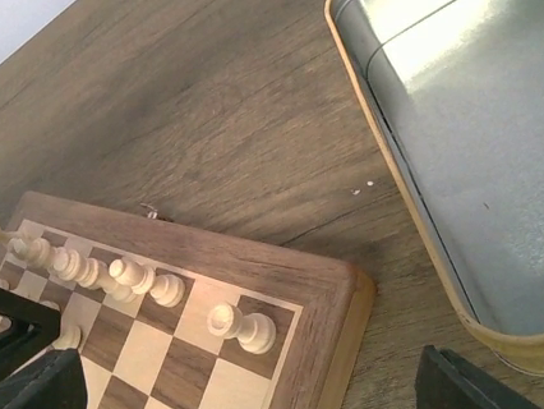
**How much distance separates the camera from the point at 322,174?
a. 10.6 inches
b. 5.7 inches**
a. 10.6 inches

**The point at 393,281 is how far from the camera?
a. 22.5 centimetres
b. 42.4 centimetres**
a. 22.5 centimetres

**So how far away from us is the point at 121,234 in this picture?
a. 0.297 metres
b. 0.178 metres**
a. 0.297 metres

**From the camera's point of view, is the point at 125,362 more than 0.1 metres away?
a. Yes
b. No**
a. Yes

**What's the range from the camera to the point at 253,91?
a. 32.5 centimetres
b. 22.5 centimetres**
a. 32.5 centimetres

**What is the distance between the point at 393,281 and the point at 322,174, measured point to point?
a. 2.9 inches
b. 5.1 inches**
a. 2.9 inches

